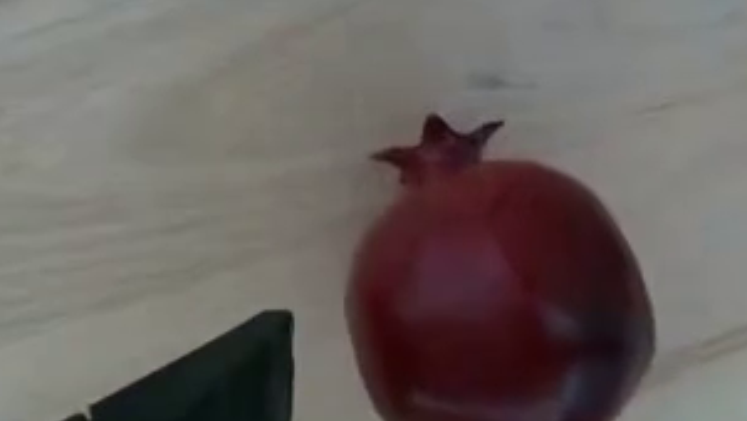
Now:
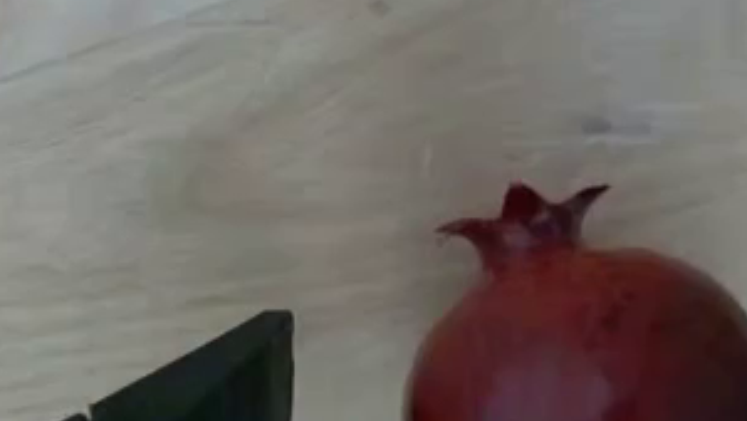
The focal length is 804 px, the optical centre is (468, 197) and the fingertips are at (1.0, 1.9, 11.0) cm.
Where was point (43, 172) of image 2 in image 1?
[42, 115]
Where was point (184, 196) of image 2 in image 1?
[162, 135]
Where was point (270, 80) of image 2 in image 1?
[236, 41]
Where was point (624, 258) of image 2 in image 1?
[516, 168]
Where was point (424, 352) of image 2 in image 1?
[361, 247]
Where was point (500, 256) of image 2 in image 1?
[421, 174]
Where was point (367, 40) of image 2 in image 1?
[314, 11]
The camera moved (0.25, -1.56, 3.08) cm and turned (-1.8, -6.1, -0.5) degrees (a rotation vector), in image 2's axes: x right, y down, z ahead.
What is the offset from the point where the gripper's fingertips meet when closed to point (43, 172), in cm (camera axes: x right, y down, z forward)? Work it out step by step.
In image 1: (42, 115)
Lens distortion: small
Without the rotation = (42, 115) rotated by (1.8, 6.1, 0.5) degrees = (146, 91)
Shift in x = 146 - 43 = 103 px
Pixels from centre = 146 - 468 = -322 px
Depth = (focal length * move right - pixels from centre * move ahead) / shift = (804 * 0.25 - (-322) * 3.08) / 103 = (201 - (-991.76)) / 103 = 1192.76 / 103 = 11.6 cm
Right of the camera = (x - centre x) * depth / focal length = (43 - 468) * 11.6 / 804 = -6.1 cm
Down from the camera = (y - centre y) * depth / focal length = (172 - 197) * 11.6 / 804 = -0.4 cm
From the fingertips = (right, down, depth) - fingertips = (-6.1, -0.4, 11.6) - (1.0, 1.9, 11.0) = (-7.1, -2.3, 0.6) cm
Between the fingers? no
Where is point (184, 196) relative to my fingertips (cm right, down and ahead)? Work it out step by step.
In image 1: (162, 135)
Lens distortion: small
Without the rotation = (162, 135) rotated by (1.8, 6.1, 0.5) degrees = (256, 110)
Shift in y = 110 - 196 = -86 px
Pixels from centre = 110 - 197 = -87 px
Depth = (focal length * move down - pixels from centre * move ahead) / shift = (804 * (-1.56) - (-87) * 3.08) / (-86) = (-1254.24 - (-267.96)) / (-86) = -986.28 / (-86) = 11.5 cm
Right of the camera = (x - centre x) * depth / focal length = (184 - 468) * 11.5 / 804 = -4.1 cm
Down from the camera = (y - centre y) * depth / focal length = (196 - 197) * 11.5 / 804 = 0.0 cm
From the fingertips = (right, down, depth) - fingertips = (-4.1, 0.0, 11.5) - (1.0, 1.9, 11.0) = (-5.1, -1.9, 0.5) cm
Between the fingers? no
